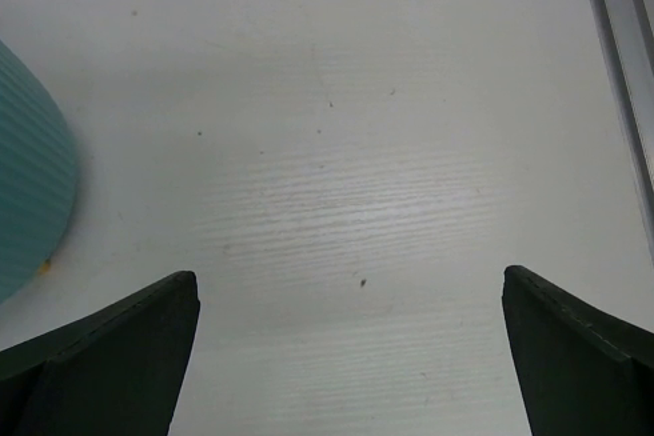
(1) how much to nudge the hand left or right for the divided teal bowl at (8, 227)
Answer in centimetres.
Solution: 13.1 centimetres left
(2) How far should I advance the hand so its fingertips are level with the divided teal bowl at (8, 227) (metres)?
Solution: 0.042 metres
